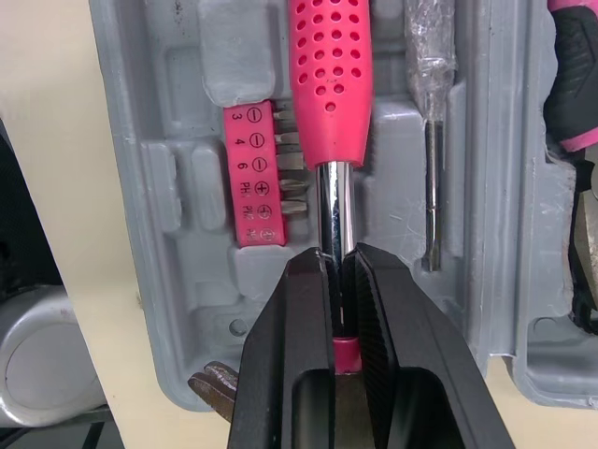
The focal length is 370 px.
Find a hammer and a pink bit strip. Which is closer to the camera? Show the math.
Hammer: at (327, 76), depth ≈ 9.4 cm
Pink bit strip: at (250, 174), depth ≈ 12.0 cm
Comparison: 9.4 < 12.0
Answer: hammer
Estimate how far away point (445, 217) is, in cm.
12.0
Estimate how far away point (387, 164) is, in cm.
11.6
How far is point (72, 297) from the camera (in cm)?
15.0
